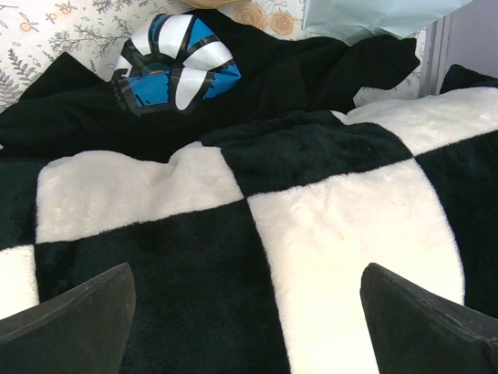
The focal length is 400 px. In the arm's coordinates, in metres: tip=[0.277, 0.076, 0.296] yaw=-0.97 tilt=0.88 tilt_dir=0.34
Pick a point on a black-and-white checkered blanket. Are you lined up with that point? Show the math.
Black-and-white checkered blanket: pixel (249, 227)
Where the gripper would land if it went straight down: (194, 245)
Offset right in the image ≈ 0.037 m
Offset up in the image ≈ 0.011 m
Image right, in the arm's axes = (cos(yaw), sin(yaw)) = (cos(-0.97), sin(-0.97)) = (0.565, -0.825)
Image up, in the arm's axes = (-sin(yaw), cos(yaw)) = (0.825, 0.565)
Move = offset right * image right + offset up * image up = 0.037 * (0.565, -0.825) + 0.011 * (0.825, 0.565) = (0.030, -0.024) m
Target = tip + move = (0.277, 0.076) + (0.030, -0.024) = (0.307, 0.052) m
Length of the move = sqrt(0.030^2 + (-0.024)^2) = 0.038 m
Lined up (within 0.02 m)? 0.038 >= 0.02, so no
